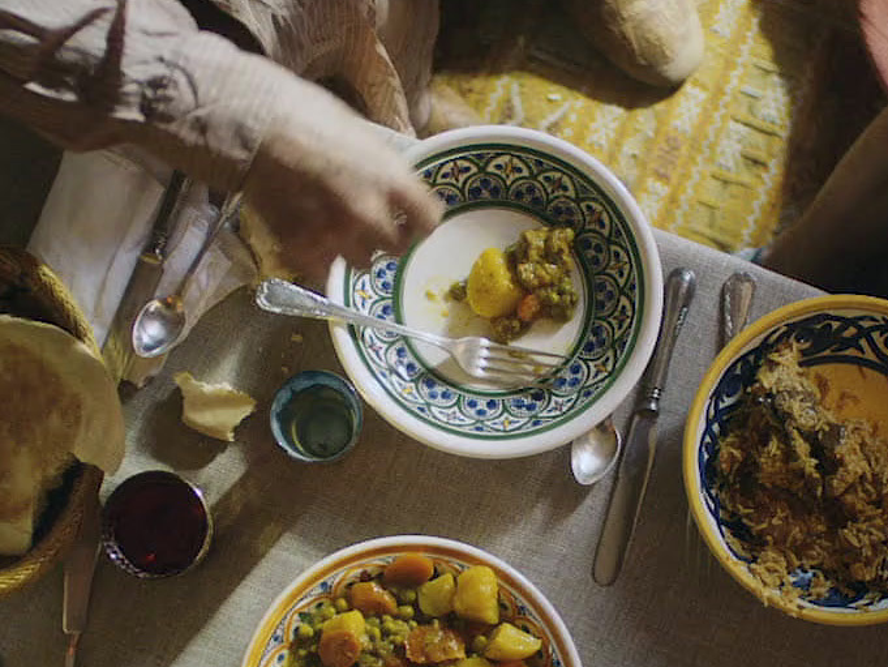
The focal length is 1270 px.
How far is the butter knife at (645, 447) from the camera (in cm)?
122.9
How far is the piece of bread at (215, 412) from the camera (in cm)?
119.5
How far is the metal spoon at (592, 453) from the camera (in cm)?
122.0
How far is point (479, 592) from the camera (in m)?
1.14
